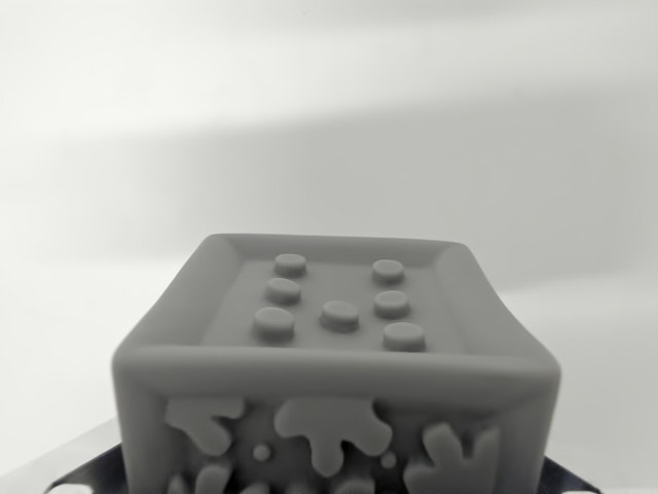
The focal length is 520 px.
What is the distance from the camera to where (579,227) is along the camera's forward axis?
18.7 cm

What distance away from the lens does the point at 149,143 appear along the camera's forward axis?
0.591 ft

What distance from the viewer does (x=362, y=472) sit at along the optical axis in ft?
0.247

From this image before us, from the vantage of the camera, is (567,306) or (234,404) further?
(567,306)

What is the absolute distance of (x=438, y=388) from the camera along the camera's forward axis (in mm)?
70

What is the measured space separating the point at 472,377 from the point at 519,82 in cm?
13.3

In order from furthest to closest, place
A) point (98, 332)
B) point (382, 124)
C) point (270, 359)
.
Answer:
point (98, 332)
point (382, 124)
point (270, 359)

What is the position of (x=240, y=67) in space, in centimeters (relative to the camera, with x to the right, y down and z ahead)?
(-3.2, -6.0, 17.3)

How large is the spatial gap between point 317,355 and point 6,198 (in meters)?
0.167

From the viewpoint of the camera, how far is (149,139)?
0.590 ft

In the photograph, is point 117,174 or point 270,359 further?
point 117,174

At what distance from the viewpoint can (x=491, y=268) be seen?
0.630 feet

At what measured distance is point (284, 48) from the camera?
17.1cm

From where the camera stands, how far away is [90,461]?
0.079m

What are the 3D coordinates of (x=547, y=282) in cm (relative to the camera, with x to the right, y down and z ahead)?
(7.8, 1.3, 19.3)

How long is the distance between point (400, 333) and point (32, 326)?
17.9 cm

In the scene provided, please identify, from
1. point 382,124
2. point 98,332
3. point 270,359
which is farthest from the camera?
point 98,332

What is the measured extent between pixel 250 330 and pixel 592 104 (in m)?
0.152

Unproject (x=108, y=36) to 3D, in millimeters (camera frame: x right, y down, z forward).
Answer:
(-74, -69, 171)

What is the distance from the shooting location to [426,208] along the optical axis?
0.186 metres

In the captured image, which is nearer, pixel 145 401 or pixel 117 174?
pixel 145 401

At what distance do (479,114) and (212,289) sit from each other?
0.409 ft

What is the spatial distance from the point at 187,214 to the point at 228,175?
0.069 ft
